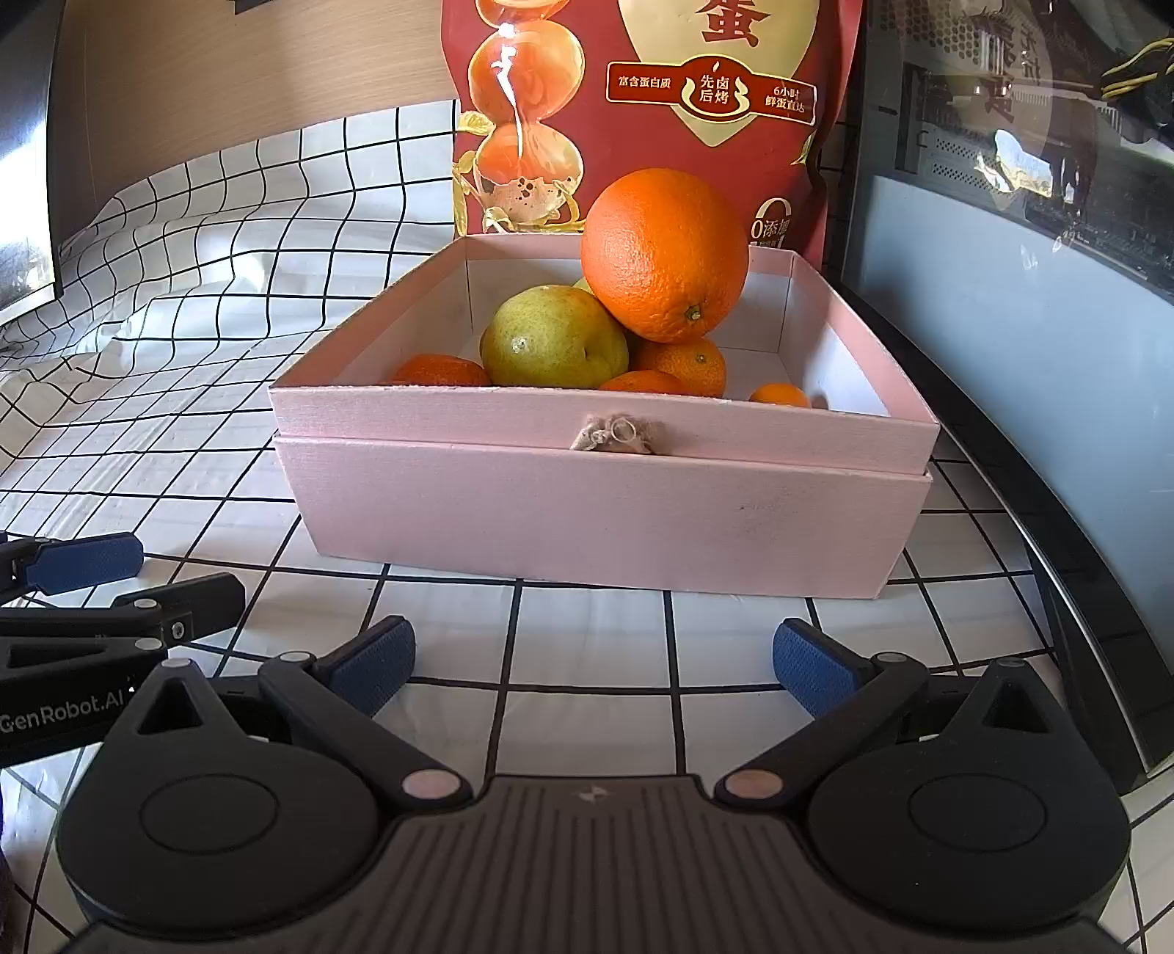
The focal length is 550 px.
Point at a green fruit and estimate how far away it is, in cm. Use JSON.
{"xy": [552, 336], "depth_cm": 20.6}
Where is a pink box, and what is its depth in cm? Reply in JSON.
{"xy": [748, 498], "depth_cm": 14.5}
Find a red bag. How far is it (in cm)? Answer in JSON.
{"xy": [577, 94], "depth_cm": 25.0}
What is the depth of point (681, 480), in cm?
14.4
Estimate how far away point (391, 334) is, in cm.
21.5
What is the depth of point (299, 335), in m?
0.356
